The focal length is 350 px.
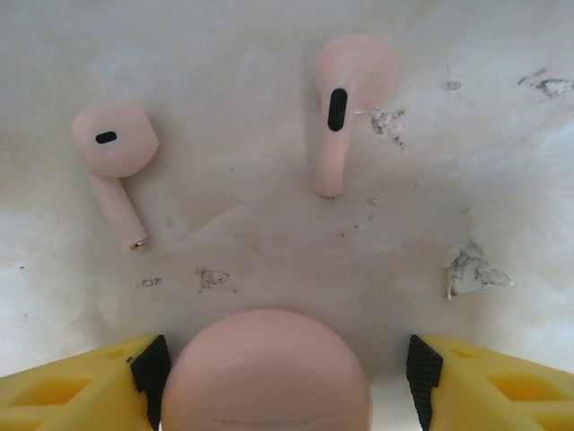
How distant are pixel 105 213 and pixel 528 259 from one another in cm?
10.1

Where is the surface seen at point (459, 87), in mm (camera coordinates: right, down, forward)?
(38, -29, 76)

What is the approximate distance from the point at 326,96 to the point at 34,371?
8.2 centimetres

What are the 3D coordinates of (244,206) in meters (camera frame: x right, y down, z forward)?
(-0.010, -0.003, 0.083)

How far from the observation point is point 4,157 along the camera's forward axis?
8.2 cm

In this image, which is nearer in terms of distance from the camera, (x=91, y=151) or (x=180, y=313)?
(x=91, y=151)

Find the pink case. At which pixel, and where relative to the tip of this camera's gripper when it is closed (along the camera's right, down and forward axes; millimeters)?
(266, 372), offset (-5, -5, -23)

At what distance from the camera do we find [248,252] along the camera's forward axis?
86 mm

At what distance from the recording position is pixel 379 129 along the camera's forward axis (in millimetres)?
79

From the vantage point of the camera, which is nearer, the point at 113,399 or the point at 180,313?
the point at 113,399

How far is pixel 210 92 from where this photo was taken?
7.8 cm

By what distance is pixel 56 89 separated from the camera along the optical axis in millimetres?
78

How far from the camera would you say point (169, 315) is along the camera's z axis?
3.55 inches

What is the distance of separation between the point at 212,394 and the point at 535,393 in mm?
64

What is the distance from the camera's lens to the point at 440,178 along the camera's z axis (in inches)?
3.18

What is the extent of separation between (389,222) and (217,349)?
48 millimetres

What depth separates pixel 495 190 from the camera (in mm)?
81
